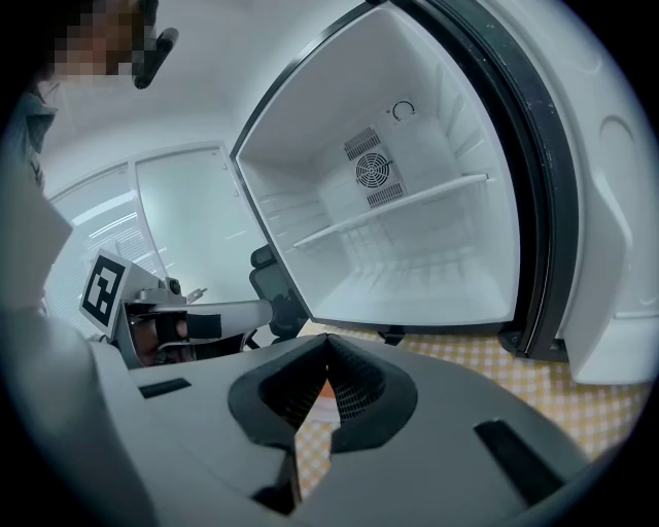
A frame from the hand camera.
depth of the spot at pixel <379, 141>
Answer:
0.294 m
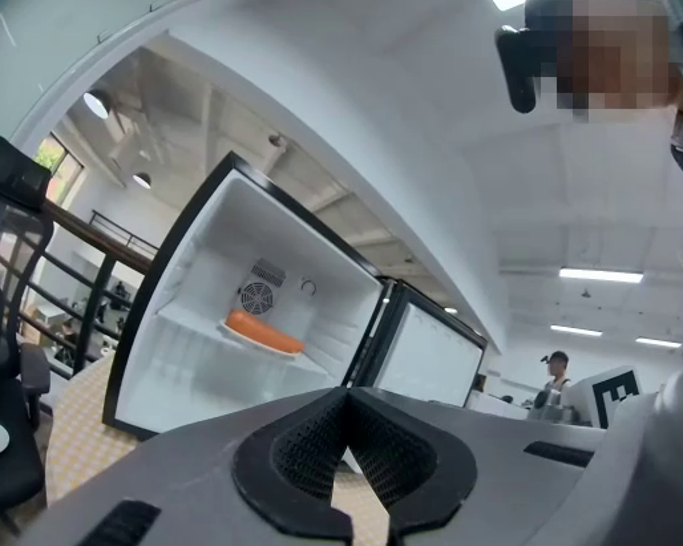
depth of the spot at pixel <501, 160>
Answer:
1.948 m
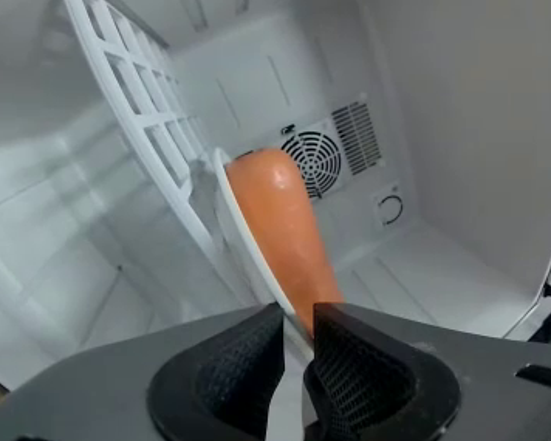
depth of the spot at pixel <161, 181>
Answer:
0.085 m
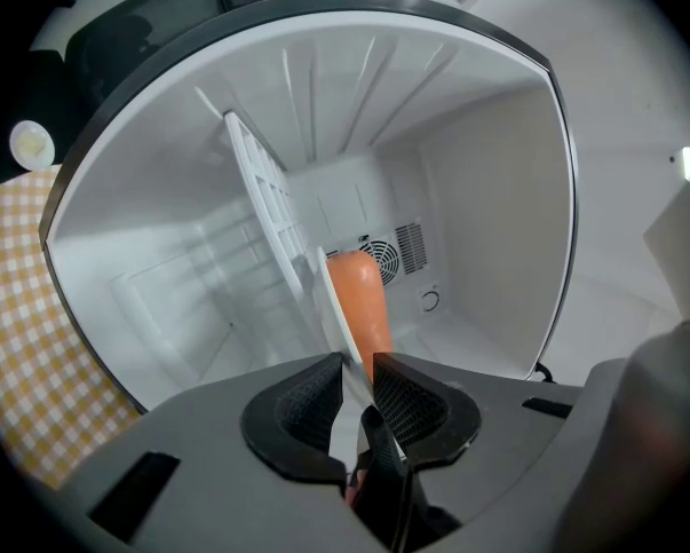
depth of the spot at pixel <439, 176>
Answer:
0.217 m
